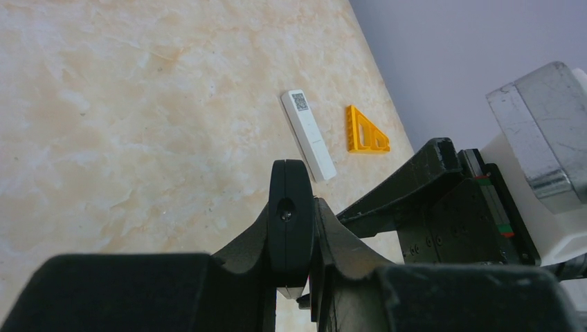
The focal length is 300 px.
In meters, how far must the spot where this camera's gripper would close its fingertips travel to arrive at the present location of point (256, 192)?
0.250

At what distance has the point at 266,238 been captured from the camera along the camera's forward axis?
0.317 feet

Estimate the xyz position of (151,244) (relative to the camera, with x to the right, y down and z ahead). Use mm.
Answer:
(-143, 77, 290)

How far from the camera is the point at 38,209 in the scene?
0.240 meters

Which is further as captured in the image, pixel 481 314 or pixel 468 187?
pixel 468 187

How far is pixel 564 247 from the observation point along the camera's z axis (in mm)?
115

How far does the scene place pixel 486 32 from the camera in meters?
0.629

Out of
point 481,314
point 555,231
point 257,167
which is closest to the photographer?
point 481,314

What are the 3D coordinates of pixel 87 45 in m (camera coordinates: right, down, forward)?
(-0.214, -0.122, 0.300)

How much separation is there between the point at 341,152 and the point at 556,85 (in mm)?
451

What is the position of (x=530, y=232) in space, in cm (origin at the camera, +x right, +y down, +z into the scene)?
(10.0, 2.8, 12.7)

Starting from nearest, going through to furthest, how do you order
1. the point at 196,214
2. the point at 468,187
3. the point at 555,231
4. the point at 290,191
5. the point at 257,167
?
1. the point at 290,191
2. the point at 555,231
3. the point at 468,187
4. the point at 196,214
5. the point at 257,167

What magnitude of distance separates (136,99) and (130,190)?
3.91 inches

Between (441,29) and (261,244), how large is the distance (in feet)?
2.487

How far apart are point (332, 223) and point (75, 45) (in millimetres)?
326

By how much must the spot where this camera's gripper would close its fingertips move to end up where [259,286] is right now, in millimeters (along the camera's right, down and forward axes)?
(-10, 13, -69)

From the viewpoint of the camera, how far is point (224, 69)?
16.25 inches

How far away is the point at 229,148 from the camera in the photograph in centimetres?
38.2

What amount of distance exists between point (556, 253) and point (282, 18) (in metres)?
0.533

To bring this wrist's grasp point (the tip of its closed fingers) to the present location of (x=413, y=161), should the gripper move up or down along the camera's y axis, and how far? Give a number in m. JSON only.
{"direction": "up", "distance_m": 0.022}

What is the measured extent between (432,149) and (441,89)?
2.148 ft

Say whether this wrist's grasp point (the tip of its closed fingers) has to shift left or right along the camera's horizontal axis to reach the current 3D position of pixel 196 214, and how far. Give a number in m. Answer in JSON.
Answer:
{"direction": "left", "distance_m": 0.112}

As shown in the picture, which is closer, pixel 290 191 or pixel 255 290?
pixel 255 290

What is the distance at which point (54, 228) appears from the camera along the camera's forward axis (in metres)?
0.244

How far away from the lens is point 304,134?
46.0 centimetres

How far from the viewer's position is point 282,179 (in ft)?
0.311
